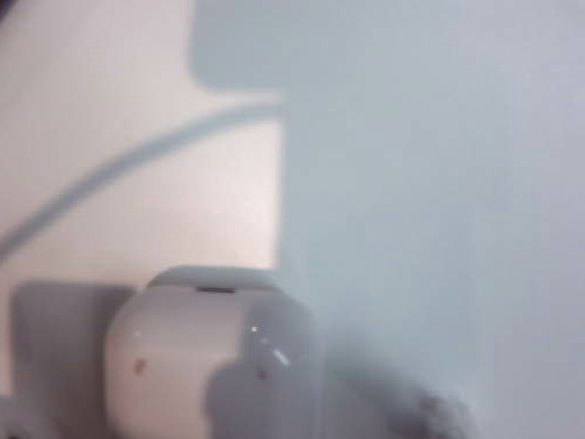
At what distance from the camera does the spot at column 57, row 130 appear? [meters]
Maybe 0.114 m.
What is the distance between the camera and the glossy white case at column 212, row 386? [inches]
I'd say 3.8 in.
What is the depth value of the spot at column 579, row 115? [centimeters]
10.0 cm, roughly.
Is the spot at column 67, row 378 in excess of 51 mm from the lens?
yes
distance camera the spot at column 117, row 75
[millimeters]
About 110 mm.
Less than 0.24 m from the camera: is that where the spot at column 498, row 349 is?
yes
